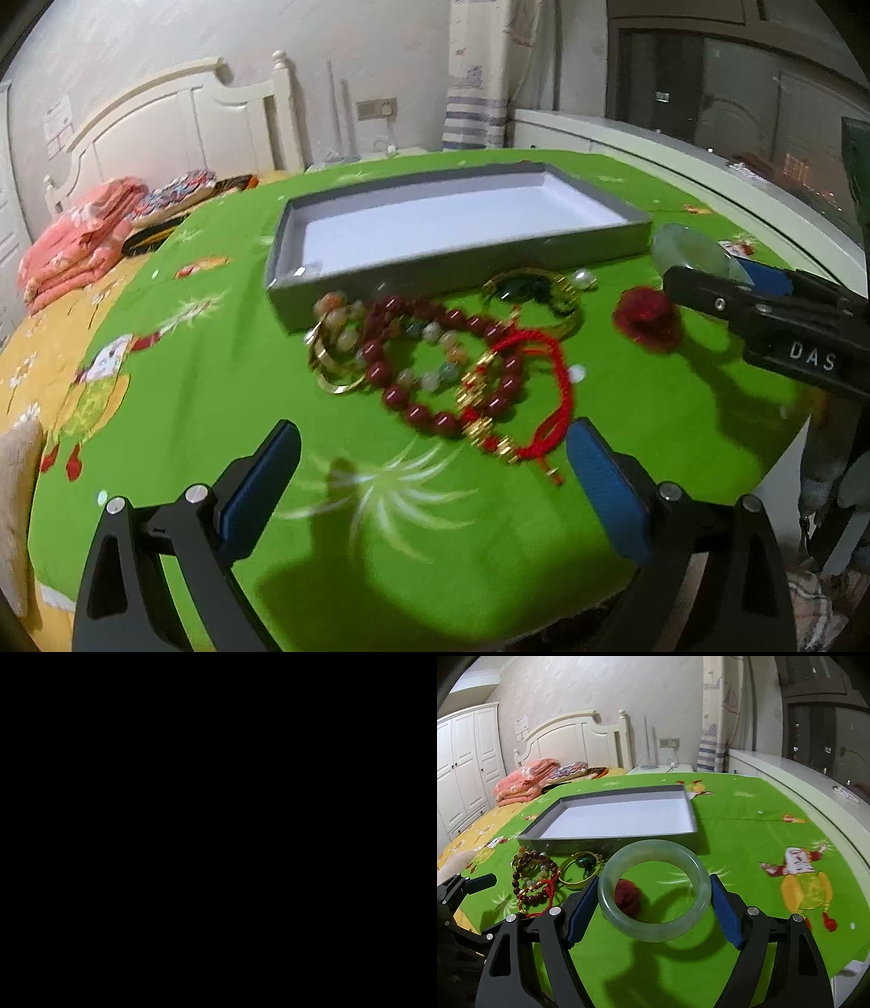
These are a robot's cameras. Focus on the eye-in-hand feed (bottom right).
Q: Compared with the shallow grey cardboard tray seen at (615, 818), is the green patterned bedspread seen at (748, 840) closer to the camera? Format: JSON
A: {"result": true}
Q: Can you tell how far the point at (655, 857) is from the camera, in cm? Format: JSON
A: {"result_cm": 12.4}
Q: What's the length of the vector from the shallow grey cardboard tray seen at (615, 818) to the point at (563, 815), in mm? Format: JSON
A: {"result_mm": 137}
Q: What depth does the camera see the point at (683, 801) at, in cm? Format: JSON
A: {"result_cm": 31.6}
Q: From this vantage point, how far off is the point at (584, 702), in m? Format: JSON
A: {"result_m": 1.089}
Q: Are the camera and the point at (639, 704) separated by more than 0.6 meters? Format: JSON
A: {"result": true}
